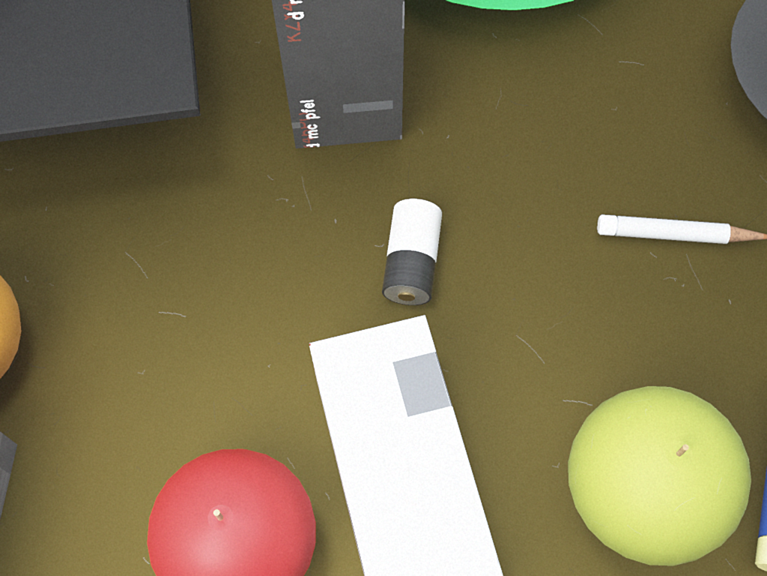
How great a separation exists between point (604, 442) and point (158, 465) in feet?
0.709

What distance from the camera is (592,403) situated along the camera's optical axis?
1.623 ft

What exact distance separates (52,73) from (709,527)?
1.219ft

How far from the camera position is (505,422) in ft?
1.611

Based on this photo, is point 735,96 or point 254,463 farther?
point 735,96

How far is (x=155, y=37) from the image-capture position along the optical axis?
492 mm

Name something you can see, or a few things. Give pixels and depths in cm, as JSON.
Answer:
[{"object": "battery", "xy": [412, 252], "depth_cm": 50.1}]

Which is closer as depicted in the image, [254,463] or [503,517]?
[254,463]

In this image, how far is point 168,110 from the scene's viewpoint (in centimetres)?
47.5

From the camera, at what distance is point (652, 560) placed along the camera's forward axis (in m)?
0.423

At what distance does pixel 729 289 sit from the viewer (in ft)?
1.707

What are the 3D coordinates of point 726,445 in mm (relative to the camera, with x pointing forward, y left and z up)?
(417, -146, -67)

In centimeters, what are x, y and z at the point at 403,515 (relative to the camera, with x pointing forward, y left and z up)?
(42.1, -0.9, -9.8)

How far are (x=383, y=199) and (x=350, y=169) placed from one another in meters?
0.027

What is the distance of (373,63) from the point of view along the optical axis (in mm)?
493

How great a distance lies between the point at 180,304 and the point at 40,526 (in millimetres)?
129

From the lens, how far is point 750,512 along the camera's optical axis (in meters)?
0.472
